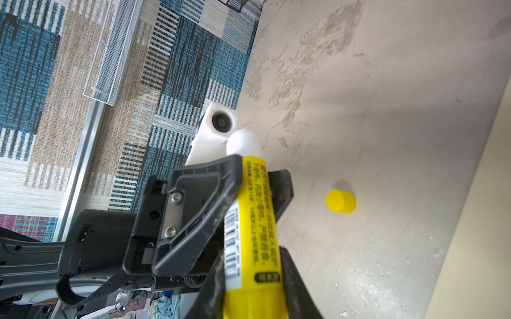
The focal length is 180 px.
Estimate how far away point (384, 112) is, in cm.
21.1
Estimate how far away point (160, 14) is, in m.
0.568
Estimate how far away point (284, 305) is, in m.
0.060
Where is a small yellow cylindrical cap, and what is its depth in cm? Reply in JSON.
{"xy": [341, 201], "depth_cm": 20.8}
